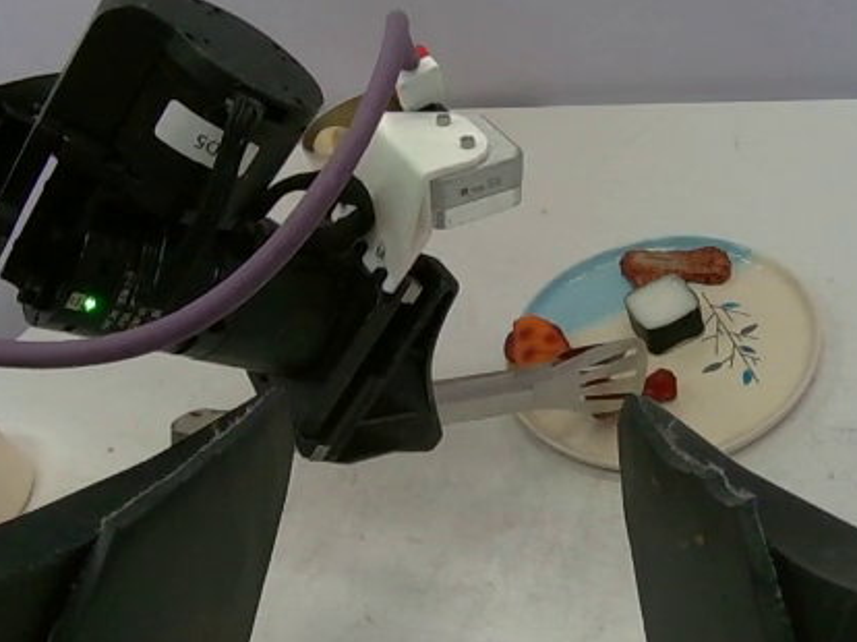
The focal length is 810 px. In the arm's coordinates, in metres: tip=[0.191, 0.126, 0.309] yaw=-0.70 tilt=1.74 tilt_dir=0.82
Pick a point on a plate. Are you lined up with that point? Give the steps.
Plate: pixel (746, 373)
Going straight down, the gripper lands: below the picture
Error right in the picture ≈ 0.084 m
Error up in the picture ≈ 0.263 m
Picture right, in the arm's axes = (cos(yaw), sin(yaw)) = (cos(-0.70), sin(-0.70)) = (0.765, -0.644)
Picture up, in the arm's axes = (-sin(yaw), cos(yaw)) = (0.644, 0.765)
Move = error right · picture right + error up · picture up = 0.084 · (0.765, -0.644) + 0.263 · (0.644, 0.765) = (0.234, 0.147) m
New position = tip + move = (0.191, 0.126) + (0.234, 0.147) = (0.425, 0.273) m
Length of the move = √(0.234² + 0.147²) = 0.276 m
Lined up (within 0.02 m)? 0.276 ≥ 0.02, so no
